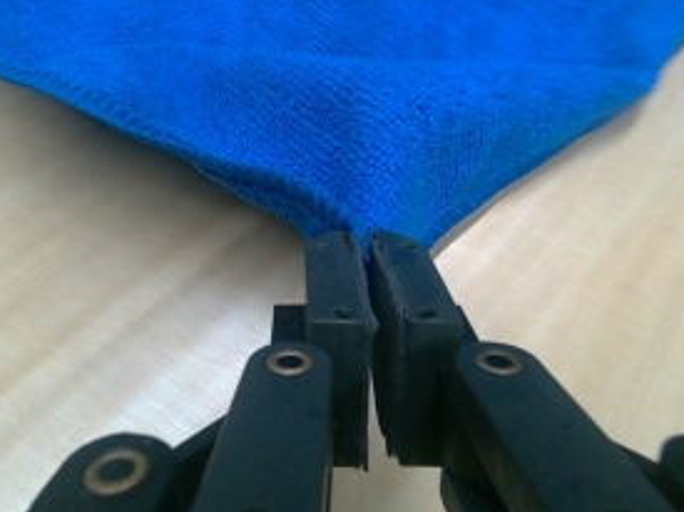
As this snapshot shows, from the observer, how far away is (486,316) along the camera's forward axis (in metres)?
0.14

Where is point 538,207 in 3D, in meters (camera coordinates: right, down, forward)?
(0.056, -0.014, 0.158)

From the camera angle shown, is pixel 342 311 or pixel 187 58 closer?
pixel 342 311

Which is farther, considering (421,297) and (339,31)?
(339,31)

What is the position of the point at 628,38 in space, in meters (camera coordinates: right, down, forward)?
(0.098, -0.075, 0.191)

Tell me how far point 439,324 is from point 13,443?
0.10m

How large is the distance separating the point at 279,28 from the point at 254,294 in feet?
0.29

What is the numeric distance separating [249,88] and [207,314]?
0.191ft

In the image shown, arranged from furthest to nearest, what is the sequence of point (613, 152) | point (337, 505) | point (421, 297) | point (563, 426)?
point (613, 152) > point (337, 505) > point (421, 297) > point (563, 426)

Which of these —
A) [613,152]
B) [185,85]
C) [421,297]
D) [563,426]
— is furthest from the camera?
[613,152]

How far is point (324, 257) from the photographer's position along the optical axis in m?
0.10

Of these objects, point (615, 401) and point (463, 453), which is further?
point (615, 401)

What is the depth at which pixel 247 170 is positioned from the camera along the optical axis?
4.76 inches

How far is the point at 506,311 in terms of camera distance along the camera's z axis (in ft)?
0.47

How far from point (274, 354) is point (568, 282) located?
10.3 cm

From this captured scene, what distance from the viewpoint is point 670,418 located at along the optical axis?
0.446 ft

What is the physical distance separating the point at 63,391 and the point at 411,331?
0.09 metres

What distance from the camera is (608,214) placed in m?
0.16

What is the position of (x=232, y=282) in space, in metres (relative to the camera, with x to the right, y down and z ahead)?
(-0.028, 0.007, 0.134)

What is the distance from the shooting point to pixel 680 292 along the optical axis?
0.501 feet

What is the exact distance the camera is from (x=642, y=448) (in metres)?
0.13

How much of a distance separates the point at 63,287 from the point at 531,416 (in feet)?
0.36

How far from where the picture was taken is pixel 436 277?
89mm
